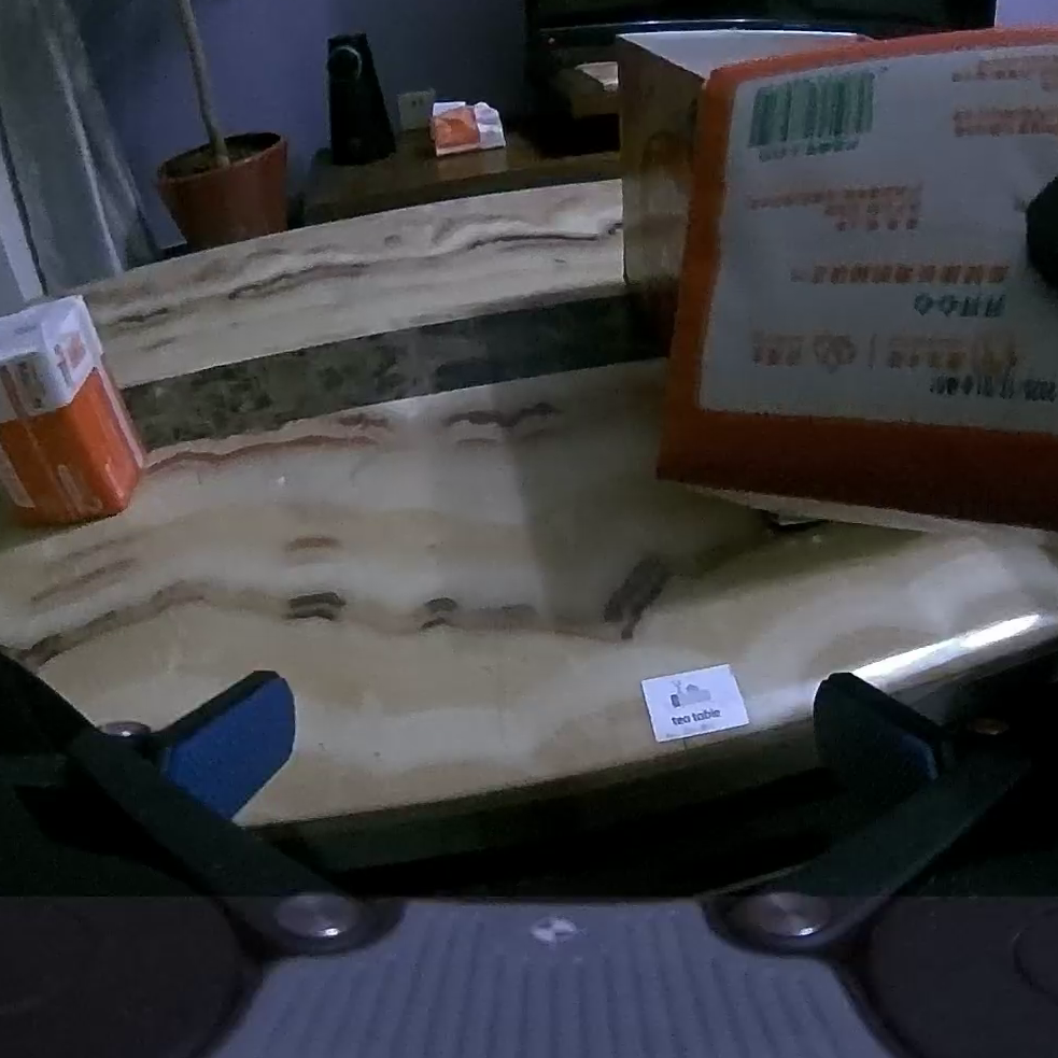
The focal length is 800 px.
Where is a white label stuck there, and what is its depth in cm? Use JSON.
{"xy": [693, 701], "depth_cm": 34.6}
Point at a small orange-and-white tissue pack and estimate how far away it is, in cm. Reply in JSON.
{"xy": [40, 414], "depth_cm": 40.6}
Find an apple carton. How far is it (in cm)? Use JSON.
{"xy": [652, 183], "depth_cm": 50.4}
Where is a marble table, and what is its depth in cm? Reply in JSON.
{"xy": [403, 665], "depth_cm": 37.0}
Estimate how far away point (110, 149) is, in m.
1.210
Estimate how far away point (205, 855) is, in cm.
6.9
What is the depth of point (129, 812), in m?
0.074
